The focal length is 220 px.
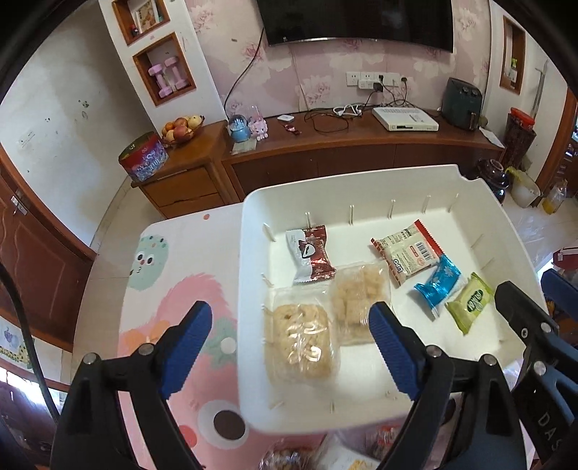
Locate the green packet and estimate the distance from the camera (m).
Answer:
[469,306], 0.189 m

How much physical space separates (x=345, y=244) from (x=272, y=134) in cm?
98.5

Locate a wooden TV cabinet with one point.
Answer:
(325, 152)

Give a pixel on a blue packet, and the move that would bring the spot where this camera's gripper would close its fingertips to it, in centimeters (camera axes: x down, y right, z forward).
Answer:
(437, 285), offset (1.0, 17.0, 7.7)

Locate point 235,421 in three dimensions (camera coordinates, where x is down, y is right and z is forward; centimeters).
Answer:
(20.2, -6.0, 19.1)

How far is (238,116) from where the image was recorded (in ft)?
3.262

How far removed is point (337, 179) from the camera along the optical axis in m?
0.241

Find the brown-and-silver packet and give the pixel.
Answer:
[310,256]

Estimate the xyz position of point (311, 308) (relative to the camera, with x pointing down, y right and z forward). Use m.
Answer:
(0.065, 0.025, 0.224)

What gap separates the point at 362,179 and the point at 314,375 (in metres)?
0.218

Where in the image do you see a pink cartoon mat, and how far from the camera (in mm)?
(180, 296), 296 mm

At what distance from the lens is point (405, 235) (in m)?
0.263

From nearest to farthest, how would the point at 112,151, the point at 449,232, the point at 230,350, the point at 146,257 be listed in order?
the point at 230,350
the point at 449,232
the point at 146,257
the point at 112,151

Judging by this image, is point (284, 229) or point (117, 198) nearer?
point (284, 229)

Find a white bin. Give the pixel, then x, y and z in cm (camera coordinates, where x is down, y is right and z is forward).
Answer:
[249,231], at (-1.5, -4.1, 23.7)

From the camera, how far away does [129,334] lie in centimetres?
27.3

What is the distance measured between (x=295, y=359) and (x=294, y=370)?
11 millimetres

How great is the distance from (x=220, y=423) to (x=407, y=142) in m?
1.223

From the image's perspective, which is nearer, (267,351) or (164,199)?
(267,351)

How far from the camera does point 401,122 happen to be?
0.901 m

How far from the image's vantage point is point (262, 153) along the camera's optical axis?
100.1 cm

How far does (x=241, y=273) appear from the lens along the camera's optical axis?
19.4cm

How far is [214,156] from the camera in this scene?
919 millimetres
